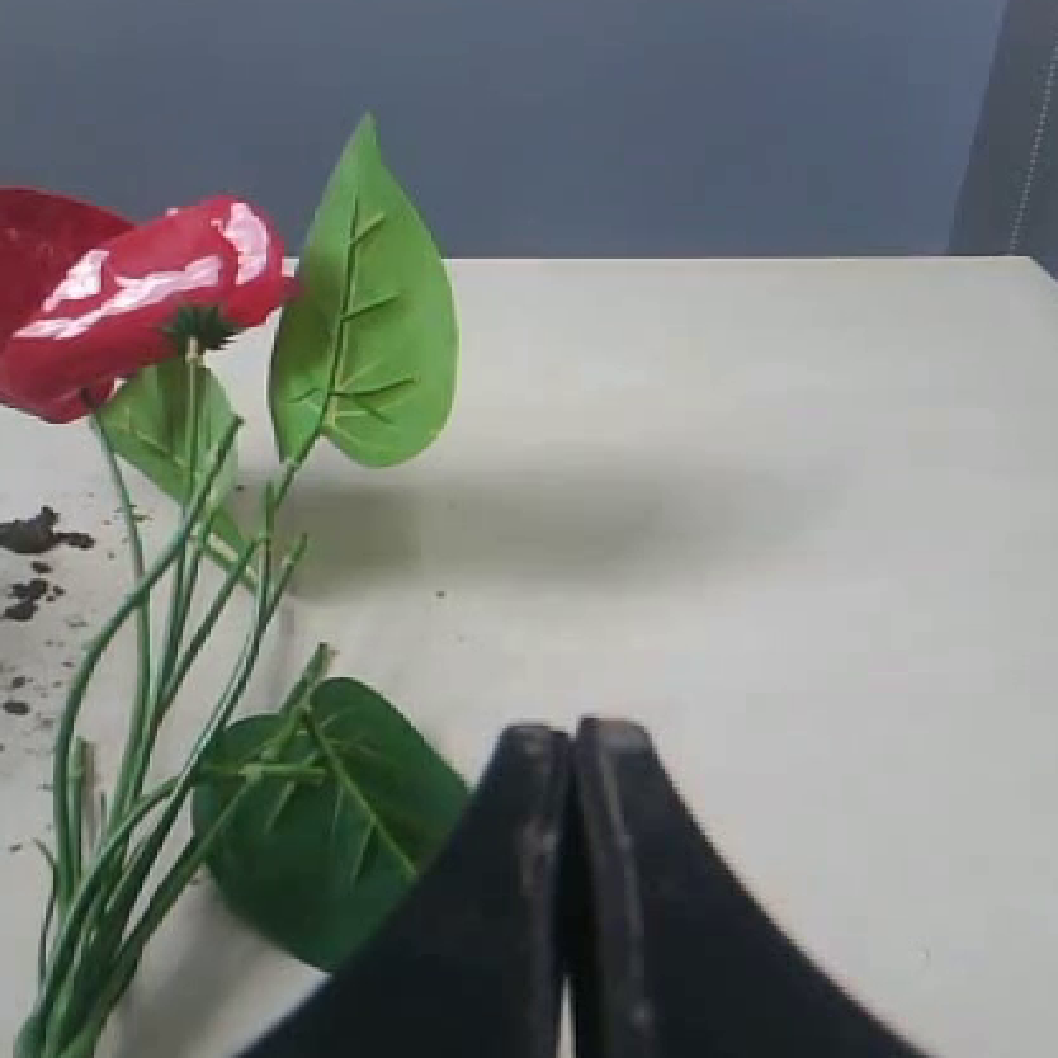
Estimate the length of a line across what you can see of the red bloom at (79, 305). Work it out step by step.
Real size: about 7.8 cm
Edges: (72, 416), (86, 206)
Size in pixels = sqrt((86 - 72)^2 + (416 - 206)^2) = 210 px
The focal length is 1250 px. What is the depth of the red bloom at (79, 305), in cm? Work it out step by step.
Depth = focal length * real size / size in pixels = 1250 * 7.8 / 210 = 46.4 cm
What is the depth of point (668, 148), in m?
0.999
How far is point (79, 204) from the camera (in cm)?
45.8
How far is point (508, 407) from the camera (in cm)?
57.2
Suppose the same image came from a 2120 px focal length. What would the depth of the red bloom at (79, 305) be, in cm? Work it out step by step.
Depth = focal length * real size / size in pixels = 2120 * 7.8 / 210 = 78.7 cm
